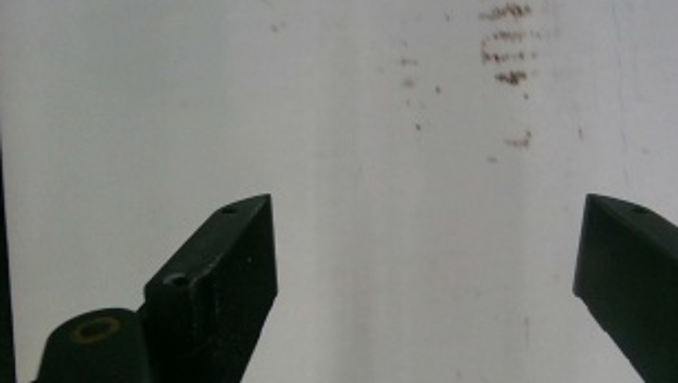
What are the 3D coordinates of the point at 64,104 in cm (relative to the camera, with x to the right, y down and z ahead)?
(-12.1, -3.9, 22.5)

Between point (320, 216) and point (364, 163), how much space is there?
0.033 m

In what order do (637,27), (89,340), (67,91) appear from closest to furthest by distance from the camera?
(89,340), (67,91), (637,27)

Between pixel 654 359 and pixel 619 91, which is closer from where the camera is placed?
pixel 654 359

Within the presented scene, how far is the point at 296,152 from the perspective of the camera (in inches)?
9.10

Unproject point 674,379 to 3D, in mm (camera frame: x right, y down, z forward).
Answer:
(52, 29, 69)

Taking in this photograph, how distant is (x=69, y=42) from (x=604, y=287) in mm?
235

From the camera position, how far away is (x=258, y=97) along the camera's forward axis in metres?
0.230

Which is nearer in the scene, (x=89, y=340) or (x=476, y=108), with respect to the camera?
(x=89, y=340)

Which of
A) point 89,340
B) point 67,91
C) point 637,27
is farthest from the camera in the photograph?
point 637,27

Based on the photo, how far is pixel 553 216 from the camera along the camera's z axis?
24.0 cm

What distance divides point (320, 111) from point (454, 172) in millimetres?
73

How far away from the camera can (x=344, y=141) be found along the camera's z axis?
0.764 feet

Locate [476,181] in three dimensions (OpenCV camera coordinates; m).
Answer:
(0.070, -0.005, 0.237)

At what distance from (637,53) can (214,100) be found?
0.222 meters

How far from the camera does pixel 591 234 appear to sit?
95 millimetres

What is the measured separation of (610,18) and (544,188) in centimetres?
9.9

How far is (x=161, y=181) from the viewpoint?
0.744ft

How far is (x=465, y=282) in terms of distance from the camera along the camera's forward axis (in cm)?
23.6

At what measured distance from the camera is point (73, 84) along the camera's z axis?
0.225 meters

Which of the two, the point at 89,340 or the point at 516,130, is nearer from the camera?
the point at 89,340

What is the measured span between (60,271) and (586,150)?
0.857 feet

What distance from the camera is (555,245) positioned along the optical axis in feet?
0.787
